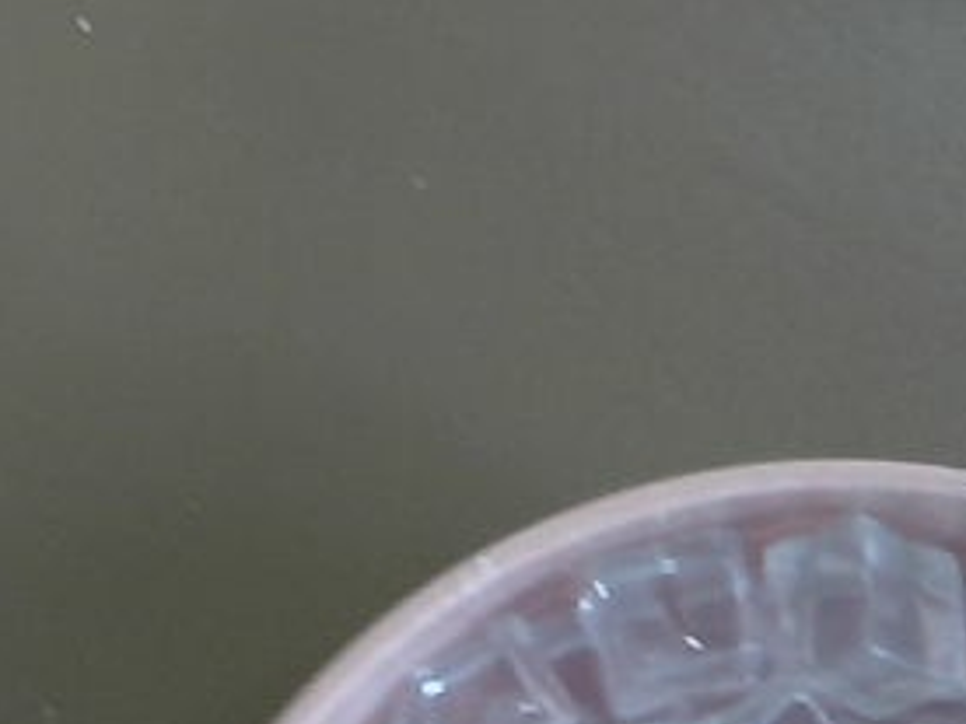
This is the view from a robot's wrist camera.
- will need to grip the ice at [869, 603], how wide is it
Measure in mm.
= 28
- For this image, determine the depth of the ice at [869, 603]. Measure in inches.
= 9.1
